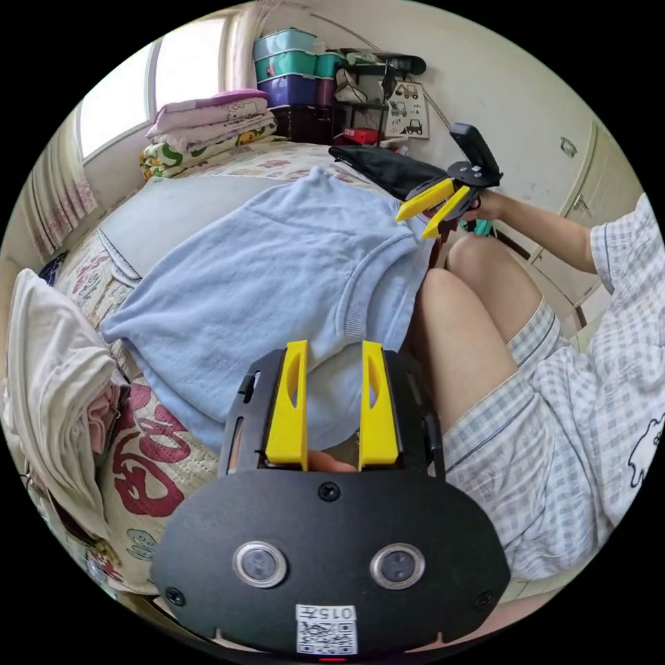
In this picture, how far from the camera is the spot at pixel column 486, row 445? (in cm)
Approx. 17 centimeters.
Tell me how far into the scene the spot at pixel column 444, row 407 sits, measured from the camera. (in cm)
Approx. 23 centimeters.
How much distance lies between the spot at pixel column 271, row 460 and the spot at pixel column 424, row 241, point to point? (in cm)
Approx. 42 centimeters.
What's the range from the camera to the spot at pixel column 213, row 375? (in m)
Approx. 0.19 meters.
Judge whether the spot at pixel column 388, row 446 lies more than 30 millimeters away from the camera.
Yes.
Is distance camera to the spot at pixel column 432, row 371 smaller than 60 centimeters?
Yes.
